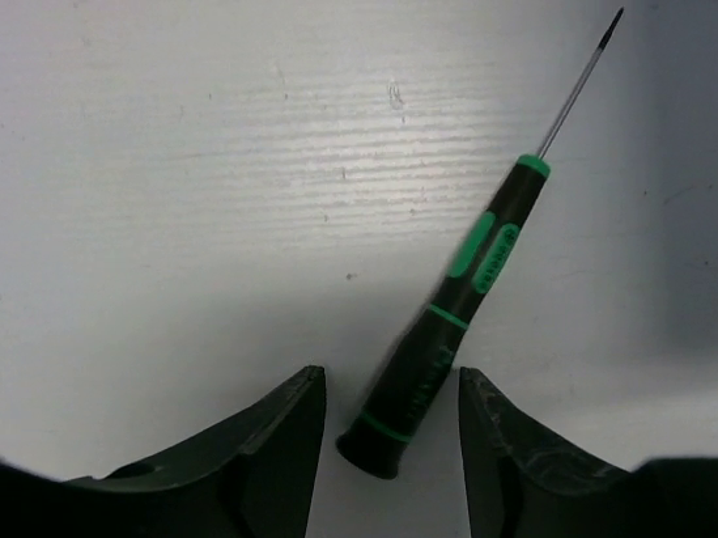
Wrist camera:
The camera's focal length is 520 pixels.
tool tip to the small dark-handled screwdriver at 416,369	0.008 meters.
